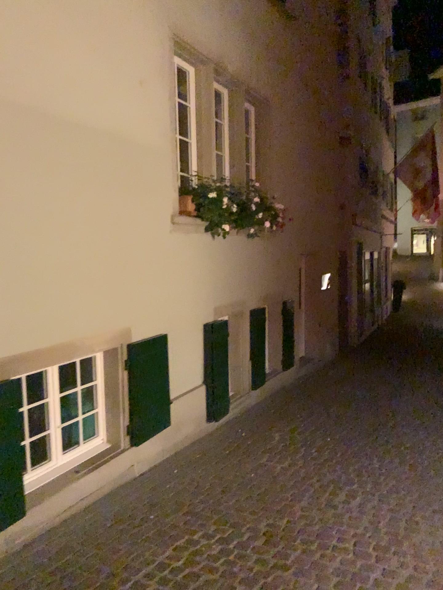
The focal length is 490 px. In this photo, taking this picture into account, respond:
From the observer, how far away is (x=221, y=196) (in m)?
4.85

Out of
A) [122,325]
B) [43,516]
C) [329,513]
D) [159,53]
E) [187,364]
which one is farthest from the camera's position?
[187,364]

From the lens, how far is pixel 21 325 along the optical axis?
9.82ft

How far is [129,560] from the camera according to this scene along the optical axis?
9.13ft

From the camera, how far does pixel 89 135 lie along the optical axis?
11.5 feet

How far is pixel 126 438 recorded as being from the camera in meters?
3.99

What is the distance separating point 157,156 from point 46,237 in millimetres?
1525

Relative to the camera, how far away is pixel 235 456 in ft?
14.4

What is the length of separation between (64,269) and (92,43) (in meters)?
1.61

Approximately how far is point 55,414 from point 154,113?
261 cm

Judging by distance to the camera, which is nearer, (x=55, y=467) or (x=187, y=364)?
(x=55, y=467)

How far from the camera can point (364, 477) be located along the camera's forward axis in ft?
12.9

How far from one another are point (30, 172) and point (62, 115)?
52cm

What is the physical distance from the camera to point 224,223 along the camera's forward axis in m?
4.77

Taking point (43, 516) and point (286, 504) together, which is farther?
point (286, 504)

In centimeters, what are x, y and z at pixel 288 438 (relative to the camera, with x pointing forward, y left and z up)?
(480, -66, -146)

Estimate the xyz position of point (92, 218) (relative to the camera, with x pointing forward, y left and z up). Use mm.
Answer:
(3555, 927, 503)

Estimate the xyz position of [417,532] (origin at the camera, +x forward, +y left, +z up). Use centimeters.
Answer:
(316, -127, -157)

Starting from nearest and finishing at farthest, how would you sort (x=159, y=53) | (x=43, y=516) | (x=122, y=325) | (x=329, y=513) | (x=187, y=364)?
(x=43, y=516) < (x=329, y=513) < (x=122, y=325) < (x=159, y=53) < (x=187, y=364)

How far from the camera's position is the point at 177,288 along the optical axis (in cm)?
467

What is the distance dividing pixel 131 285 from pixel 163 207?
2.75 ft

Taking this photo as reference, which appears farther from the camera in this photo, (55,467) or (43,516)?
(55,467)

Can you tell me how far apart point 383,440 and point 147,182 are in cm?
324
